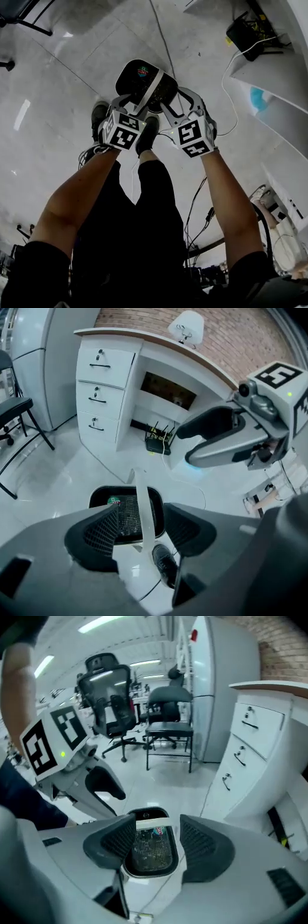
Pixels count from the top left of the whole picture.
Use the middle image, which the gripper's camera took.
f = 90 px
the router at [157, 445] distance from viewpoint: 0.931 meters
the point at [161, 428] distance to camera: 1.046 meters
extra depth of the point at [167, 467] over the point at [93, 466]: 0.298 meters
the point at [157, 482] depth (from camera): 0.684 meters
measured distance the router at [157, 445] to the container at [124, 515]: 0.740 meters
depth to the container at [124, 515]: 0.318 meters
